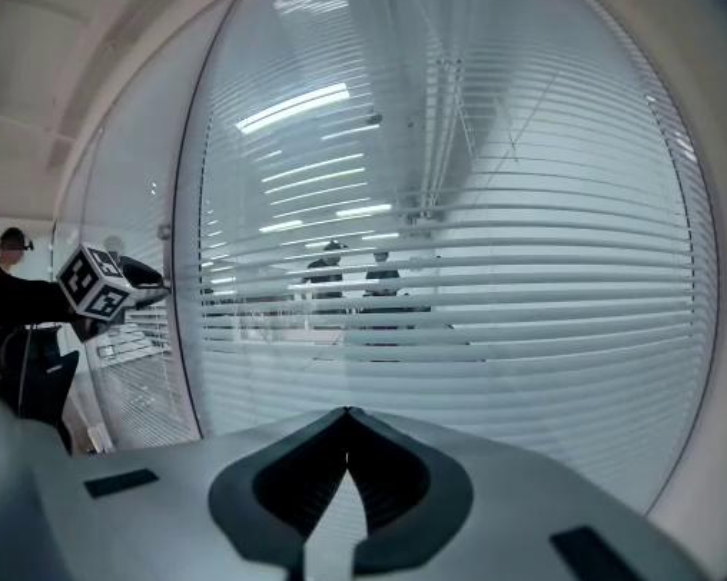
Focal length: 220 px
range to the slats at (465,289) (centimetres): 23.4
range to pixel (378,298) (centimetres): 25.6
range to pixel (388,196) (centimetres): 24.9
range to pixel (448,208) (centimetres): 23.5
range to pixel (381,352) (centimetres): 25.6
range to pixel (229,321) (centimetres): 30.9
